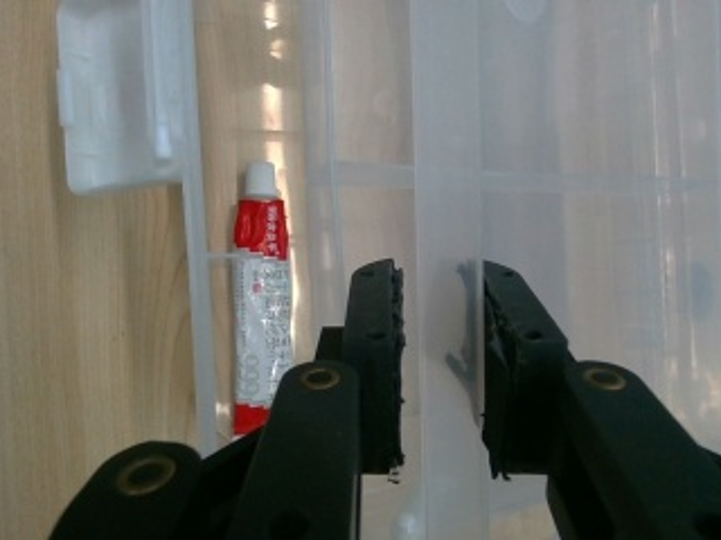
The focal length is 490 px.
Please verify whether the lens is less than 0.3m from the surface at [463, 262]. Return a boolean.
True
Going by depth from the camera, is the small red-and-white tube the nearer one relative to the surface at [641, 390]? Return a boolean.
False
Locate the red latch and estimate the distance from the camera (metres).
I can't answer that: there isn't a red latch in the photo.
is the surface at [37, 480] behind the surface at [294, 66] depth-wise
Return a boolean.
False
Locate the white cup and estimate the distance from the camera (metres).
No white cup in view, so I can't say.
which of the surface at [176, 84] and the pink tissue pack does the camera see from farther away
I can't find the pink tissue pack in this picture.
